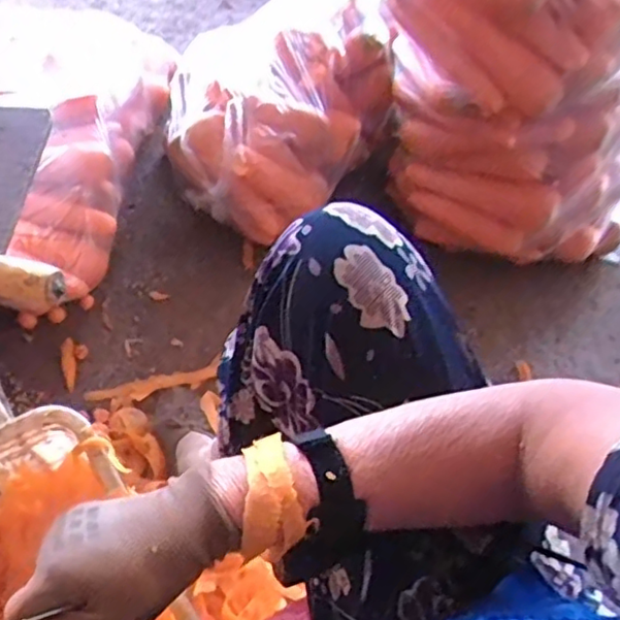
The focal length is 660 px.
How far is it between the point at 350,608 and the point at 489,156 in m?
0.590

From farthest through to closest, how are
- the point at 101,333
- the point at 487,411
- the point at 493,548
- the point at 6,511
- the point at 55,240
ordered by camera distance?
the point at 101,333, the point at 55,240, the point at 6,511, the point at 493,548, the point at 487,411

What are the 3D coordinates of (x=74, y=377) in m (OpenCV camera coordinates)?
(-0.324, 0.092, 0.872)

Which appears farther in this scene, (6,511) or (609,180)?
(609,180)

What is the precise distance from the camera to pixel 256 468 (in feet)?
1.270

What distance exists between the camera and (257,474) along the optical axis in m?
0.382

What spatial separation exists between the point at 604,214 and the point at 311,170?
1.350 ft

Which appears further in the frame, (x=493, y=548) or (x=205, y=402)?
(x=205, y=402)

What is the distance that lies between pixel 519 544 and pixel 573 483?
0.108m

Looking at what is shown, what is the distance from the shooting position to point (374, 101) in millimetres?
962

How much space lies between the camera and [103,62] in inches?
36.33

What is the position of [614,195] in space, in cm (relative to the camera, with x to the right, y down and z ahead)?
(40.5, -15.1, 98.9)

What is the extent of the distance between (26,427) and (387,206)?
62.9cm

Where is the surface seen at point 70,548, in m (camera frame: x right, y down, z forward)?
(-0.131, 0.130, 0.339)

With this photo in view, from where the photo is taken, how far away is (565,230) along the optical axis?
37.64 inches

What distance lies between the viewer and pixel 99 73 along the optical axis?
90.3 centimetres

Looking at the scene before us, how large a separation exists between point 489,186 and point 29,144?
561mm

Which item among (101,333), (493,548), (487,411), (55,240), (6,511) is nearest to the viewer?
(487,411)

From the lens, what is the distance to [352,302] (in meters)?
0.477

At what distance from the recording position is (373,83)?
95.8 centimetres

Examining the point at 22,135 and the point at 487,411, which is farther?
the point at 22,135

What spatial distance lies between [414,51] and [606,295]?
0.449 meters

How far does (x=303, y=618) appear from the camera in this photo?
1.727ft
